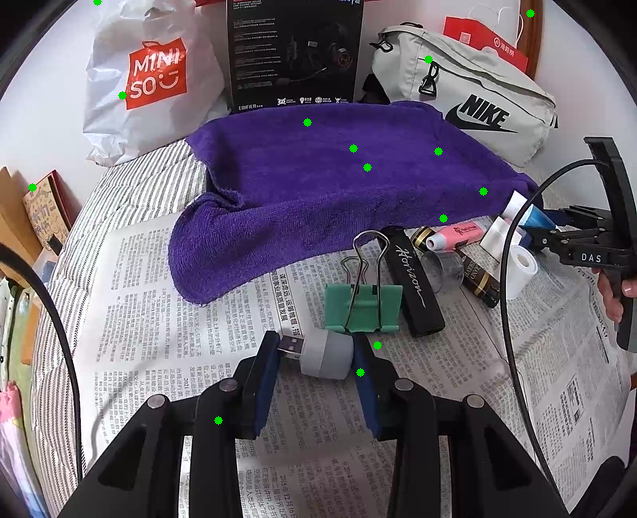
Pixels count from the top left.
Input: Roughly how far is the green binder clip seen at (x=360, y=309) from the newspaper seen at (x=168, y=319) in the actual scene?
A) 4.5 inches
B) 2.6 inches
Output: A
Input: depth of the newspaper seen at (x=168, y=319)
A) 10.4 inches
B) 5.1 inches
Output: B
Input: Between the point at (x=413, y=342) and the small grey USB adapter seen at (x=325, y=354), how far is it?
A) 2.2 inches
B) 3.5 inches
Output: A
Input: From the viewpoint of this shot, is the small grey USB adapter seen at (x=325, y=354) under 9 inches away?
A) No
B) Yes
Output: B
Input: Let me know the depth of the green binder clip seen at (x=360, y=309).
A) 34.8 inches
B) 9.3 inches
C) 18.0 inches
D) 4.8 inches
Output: D
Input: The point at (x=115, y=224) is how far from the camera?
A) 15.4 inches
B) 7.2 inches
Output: B
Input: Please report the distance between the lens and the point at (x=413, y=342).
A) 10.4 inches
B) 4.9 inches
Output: B
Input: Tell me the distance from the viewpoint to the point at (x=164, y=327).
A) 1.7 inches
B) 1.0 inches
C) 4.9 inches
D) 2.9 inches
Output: C
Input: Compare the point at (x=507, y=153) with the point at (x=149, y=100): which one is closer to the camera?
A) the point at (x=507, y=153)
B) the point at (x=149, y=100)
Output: B
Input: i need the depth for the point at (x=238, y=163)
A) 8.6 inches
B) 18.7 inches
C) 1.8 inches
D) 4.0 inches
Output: A
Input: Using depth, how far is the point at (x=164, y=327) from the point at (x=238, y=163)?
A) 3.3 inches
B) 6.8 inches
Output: B
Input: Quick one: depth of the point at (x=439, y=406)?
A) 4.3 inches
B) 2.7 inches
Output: B
